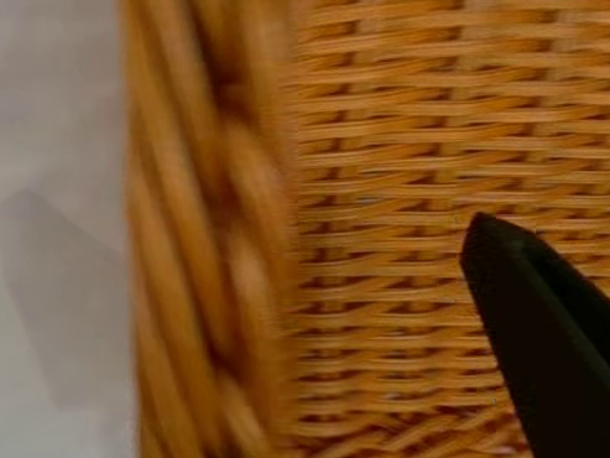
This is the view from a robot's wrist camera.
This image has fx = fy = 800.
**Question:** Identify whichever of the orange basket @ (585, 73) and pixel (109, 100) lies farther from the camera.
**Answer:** The orange basket @ (585, 73) is further.

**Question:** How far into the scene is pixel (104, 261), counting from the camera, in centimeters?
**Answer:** Maybe 15.8 centimeters.

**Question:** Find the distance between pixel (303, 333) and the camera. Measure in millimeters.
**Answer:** 177 millimeters, roughly.

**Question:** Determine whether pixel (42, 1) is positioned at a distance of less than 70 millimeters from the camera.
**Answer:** nope

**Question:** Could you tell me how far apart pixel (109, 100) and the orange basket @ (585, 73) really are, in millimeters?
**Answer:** 102 millimeters or so.

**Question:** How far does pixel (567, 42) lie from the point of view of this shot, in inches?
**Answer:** 7.1 inches.

